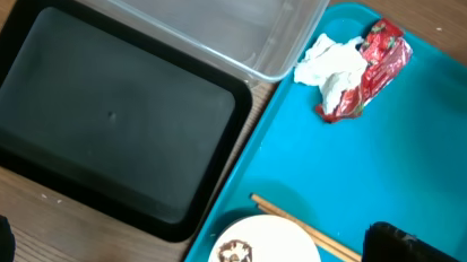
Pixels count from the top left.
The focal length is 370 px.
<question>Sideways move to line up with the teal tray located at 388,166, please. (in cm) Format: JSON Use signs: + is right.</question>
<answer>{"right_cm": 23.9}</answer>
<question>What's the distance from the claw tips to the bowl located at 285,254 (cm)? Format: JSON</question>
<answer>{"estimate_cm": 34.7}</answer>
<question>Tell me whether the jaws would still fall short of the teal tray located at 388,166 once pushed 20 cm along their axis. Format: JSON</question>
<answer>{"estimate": true}</answer>
